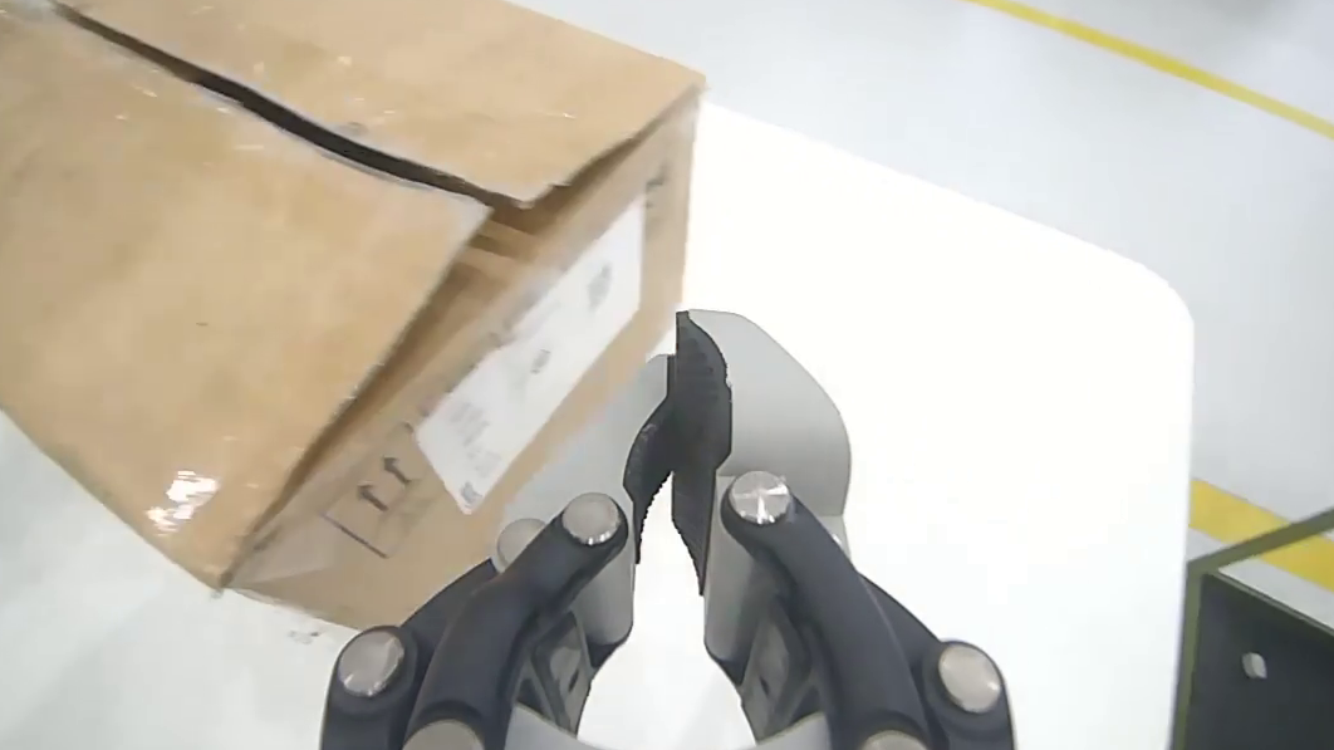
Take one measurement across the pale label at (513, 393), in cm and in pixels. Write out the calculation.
Physical size ≈ 12.5 cm
Opposite edges: (437, 477), (641, 254)
Apparent size = √((641 − 437)² + (477 − 254)²) = 302 px
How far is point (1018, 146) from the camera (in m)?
1.446
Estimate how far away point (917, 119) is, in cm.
146.8
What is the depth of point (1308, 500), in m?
1.020
